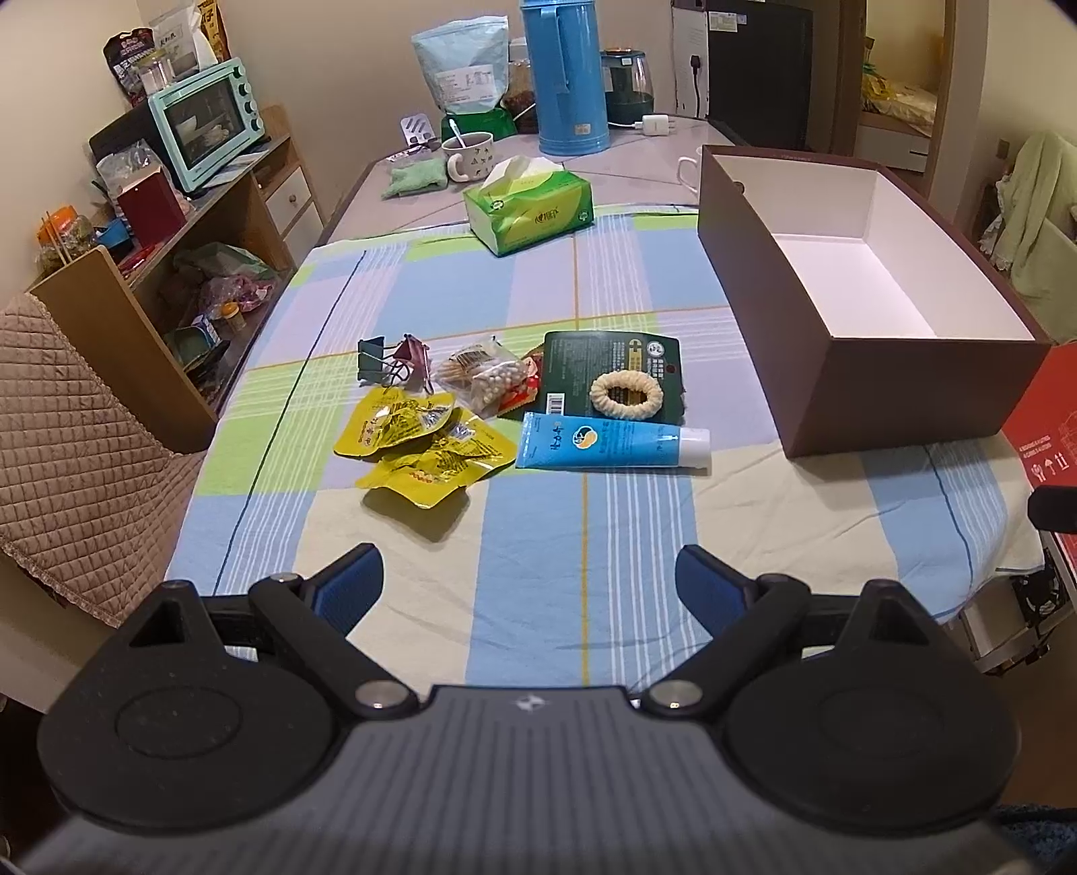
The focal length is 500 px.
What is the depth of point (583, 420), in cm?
37.0
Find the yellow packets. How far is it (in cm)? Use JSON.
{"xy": [434, 451], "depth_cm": 36.4}
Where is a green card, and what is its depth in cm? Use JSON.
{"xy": [608, 362], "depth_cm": 38.6}
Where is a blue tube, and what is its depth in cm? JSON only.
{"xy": [608, 442], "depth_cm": 35.3}
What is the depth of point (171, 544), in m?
0.749
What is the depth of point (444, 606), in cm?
30.7
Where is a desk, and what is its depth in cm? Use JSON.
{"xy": [418, 579], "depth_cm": 32.2}
